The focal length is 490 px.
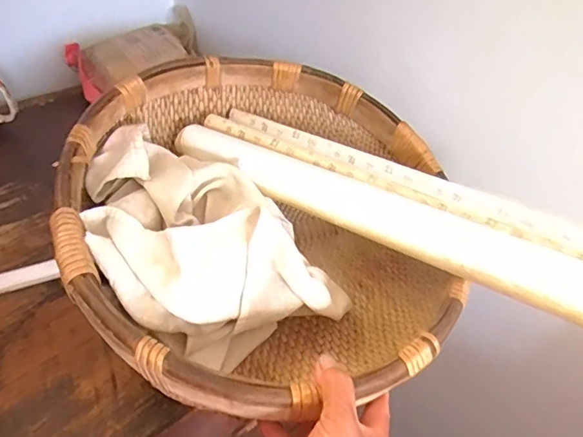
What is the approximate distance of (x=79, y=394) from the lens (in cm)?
44.7

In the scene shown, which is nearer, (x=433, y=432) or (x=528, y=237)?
(x=528, y=237)

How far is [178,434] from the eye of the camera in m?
0.490

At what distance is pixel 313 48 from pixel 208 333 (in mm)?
875

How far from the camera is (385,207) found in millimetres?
475

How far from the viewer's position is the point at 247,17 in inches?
42.77

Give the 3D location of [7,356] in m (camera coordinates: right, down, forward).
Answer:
(-0.274, 0.133, 0.473)

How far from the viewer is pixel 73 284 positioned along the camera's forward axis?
1.241ft

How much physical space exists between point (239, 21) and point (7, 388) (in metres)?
0.870

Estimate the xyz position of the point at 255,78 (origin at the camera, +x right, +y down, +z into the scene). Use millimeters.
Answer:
(-45, -176, 618)

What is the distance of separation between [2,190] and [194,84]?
0.306 m

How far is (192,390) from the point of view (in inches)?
13.74

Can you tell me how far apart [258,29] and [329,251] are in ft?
2.383

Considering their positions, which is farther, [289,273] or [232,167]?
[232,167]

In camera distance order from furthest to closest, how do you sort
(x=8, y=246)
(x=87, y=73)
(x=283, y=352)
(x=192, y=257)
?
1. (x=87, y=73)
2. (x=8, y=246)
3. (x=283, y=352)
4. (x=192, y=257)

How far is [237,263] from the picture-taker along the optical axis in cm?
43.0

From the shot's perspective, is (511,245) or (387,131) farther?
(387,131)

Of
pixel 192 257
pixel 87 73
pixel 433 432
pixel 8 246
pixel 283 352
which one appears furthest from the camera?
pixel 433 432

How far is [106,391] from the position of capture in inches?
17.79

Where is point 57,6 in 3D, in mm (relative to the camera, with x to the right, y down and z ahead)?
(-453, -410, 948)

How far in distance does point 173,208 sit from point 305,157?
15.8cm

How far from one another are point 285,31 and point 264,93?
1.765ft

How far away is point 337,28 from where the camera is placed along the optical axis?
3.712 ft
